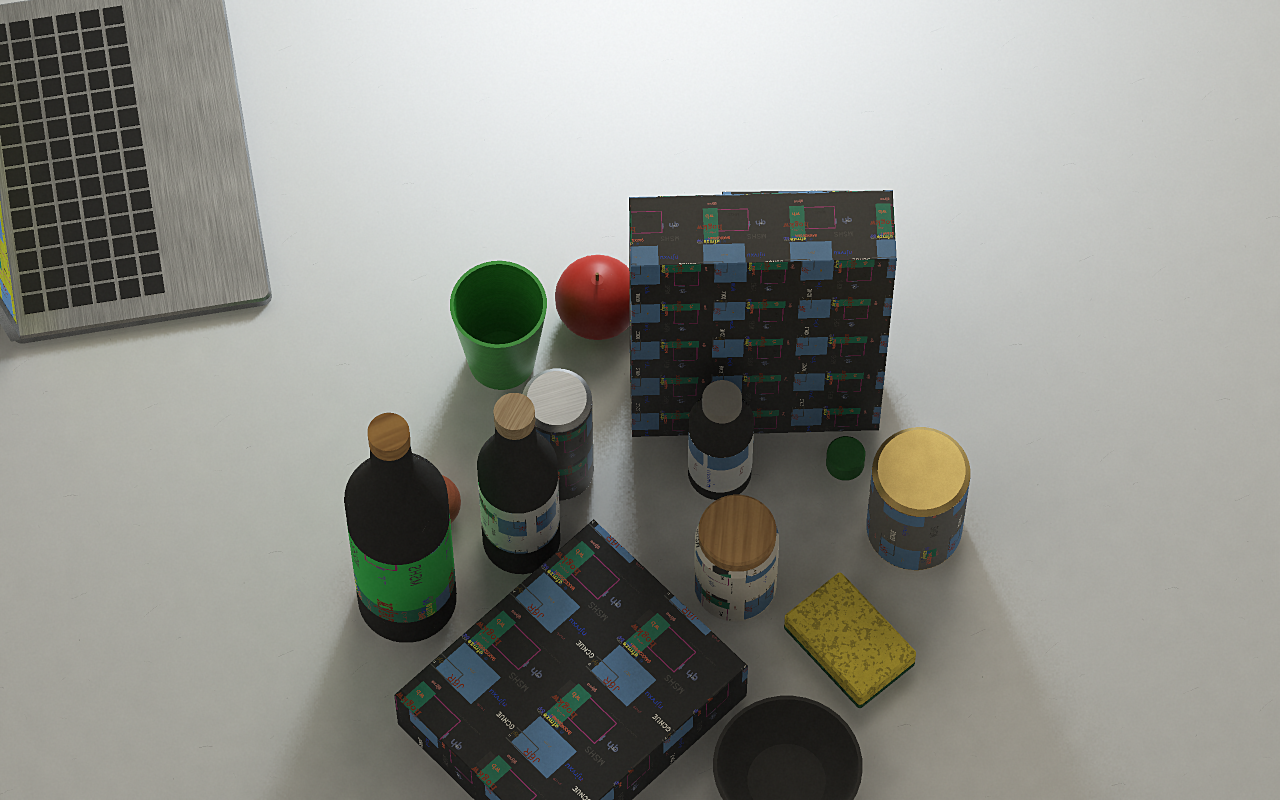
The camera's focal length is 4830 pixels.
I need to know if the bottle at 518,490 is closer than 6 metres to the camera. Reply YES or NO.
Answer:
YES
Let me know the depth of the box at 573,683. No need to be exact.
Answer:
3.6 metres
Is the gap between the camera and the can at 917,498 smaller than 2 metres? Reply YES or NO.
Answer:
NO
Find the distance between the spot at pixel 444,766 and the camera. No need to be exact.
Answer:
3.6 metres
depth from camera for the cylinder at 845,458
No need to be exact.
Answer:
3.7 metres
